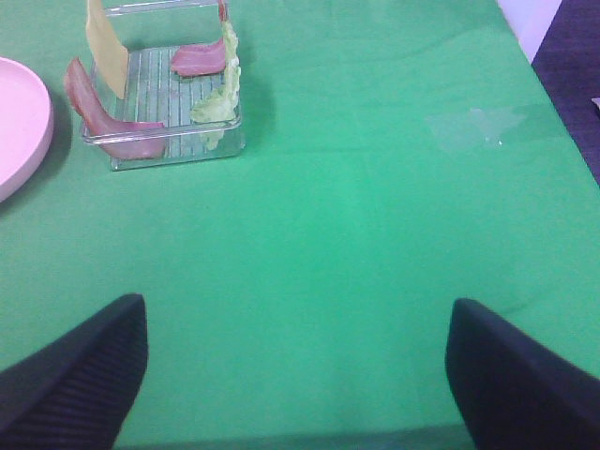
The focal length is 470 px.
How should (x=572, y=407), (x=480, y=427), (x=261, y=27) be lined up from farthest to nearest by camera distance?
1. (x=261, y=27)
2. (x=480, y=427)
3. (x=572, y=407)

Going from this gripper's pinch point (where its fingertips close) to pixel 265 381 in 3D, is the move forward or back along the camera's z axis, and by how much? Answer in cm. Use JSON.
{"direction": "forward", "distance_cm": 19.7}

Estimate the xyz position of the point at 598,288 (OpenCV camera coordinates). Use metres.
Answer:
(0.222, 0.060, 0.352)

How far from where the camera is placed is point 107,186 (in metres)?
0.413

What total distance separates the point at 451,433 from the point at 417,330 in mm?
67

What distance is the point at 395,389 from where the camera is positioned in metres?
0.313

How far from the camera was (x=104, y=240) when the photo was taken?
1.252 feet

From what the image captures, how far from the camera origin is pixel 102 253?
375 millimetres

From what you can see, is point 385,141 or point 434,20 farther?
point 434,20

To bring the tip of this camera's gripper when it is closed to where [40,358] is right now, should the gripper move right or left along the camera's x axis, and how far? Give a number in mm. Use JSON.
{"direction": "left", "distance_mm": 46}

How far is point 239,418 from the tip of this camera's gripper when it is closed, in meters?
0.216

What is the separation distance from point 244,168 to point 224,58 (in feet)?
0.489

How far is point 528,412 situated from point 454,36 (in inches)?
20.08

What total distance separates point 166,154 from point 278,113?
115 millimetres

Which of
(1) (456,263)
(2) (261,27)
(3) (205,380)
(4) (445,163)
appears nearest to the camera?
(3) (205,380)

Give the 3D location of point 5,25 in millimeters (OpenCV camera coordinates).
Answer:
(-341, -211, 547)

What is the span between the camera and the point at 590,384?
0.265 feet

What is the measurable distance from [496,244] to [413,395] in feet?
0.457

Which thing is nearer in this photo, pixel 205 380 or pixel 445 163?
pixel 205 380

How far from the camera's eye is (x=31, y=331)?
340 mm

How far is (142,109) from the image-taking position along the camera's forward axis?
1.529ft

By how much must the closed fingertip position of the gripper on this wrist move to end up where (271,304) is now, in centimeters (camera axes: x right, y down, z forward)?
(-2.1, 4.0, 22.8)

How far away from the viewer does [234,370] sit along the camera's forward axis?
1.055 feet

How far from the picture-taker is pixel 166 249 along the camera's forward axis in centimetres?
37.6

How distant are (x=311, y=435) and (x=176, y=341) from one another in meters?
0.112

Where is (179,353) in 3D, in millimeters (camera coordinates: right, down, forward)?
(-84, 102, 329)

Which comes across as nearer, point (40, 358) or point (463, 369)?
point (40, 358)
